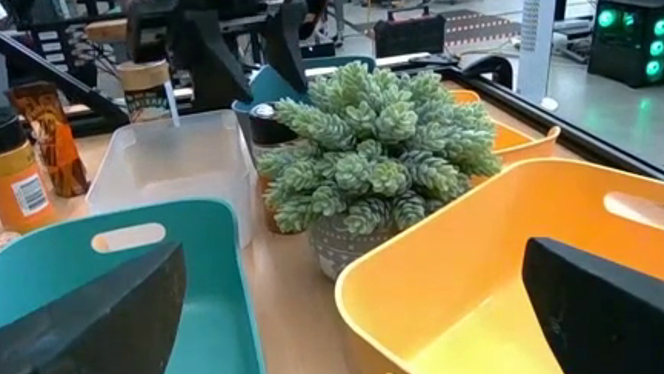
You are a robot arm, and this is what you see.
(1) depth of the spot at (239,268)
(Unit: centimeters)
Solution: Approximately 29.5 centimeters
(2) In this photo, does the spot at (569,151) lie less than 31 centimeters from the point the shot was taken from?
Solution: No
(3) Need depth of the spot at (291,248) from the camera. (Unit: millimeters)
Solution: Approximately 403 millimeters
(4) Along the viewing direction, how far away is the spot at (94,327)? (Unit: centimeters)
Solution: Approximately 6.9 centimeters
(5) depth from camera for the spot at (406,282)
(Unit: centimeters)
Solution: Approximately 27.4 centimeters
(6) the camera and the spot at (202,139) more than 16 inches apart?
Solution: Yes
